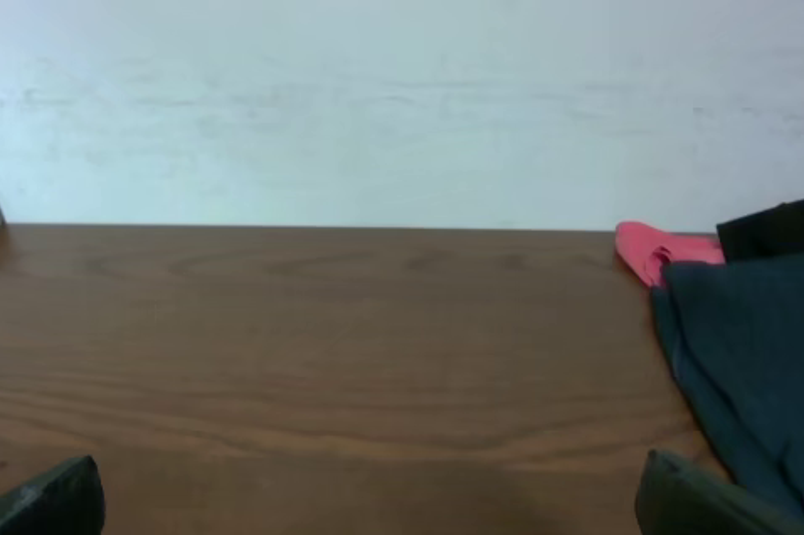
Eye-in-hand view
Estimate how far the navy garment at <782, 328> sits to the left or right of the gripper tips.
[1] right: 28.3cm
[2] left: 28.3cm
[1] right: 28.3cm
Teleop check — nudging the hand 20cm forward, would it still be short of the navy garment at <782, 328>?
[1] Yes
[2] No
[1] Yes
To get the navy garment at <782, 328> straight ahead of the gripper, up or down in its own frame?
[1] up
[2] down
[2] down
